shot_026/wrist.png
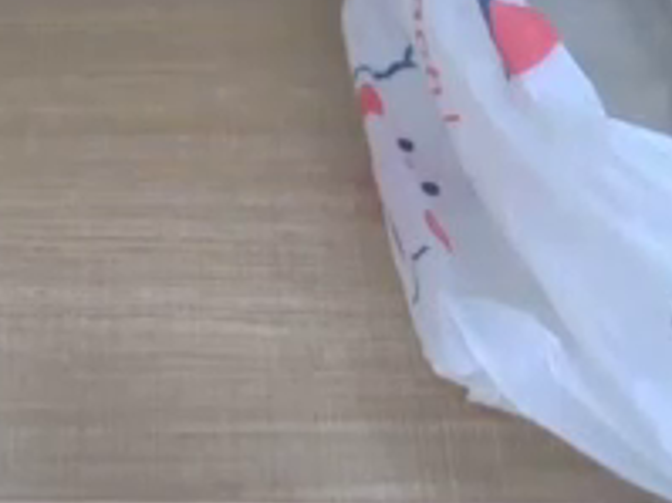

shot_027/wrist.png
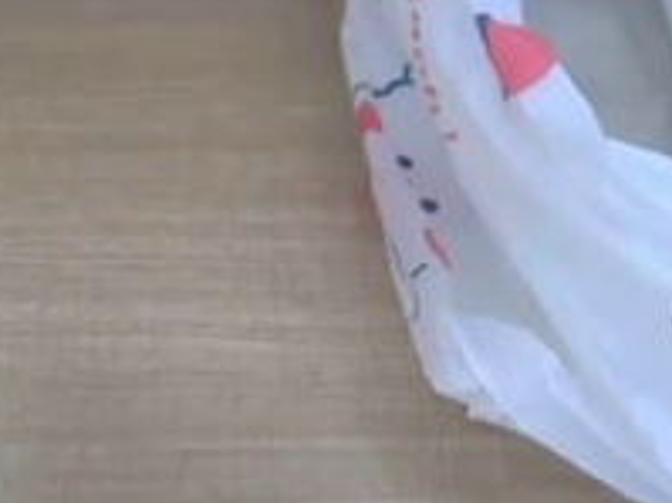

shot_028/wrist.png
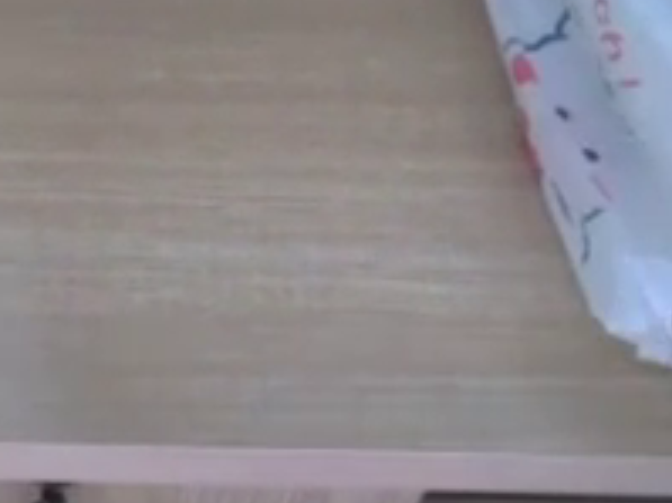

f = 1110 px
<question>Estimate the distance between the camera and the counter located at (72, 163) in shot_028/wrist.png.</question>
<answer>41.2 centimetres</answer>
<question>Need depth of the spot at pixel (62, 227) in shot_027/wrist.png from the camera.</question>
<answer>39.8 centimetres</answer>
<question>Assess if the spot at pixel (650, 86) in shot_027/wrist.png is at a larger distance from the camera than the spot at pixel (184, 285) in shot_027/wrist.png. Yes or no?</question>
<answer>yes</answer>
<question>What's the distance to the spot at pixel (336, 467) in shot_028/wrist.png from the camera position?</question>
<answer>36.2 centimetres</answer>
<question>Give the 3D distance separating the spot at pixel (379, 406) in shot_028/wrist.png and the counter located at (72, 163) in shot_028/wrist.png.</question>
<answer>14.6 centimetres</answer>
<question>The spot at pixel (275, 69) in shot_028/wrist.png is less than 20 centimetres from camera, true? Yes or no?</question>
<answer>no</answer>
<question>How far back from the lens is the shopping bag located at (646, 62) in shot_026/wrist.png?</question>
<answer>47.2 centimetres</answer>
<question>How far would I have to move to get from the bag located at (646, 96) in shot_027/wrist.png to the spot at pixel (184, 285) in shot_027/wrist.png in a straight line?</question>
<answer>20.1 centimetres</answer>
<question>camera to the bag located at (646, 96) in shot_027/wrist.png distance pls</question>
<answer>46.9 centimetres</answer>
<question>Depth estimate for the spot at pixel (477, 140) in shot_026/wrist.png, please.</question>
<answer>33.6 centimetres</answer>
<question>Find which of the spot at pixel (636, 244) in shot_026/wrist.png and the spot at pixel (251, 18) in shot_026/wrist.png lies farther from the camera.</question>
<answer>the spot at pixel (251, 18) in shot_026/wrist.png</answer>
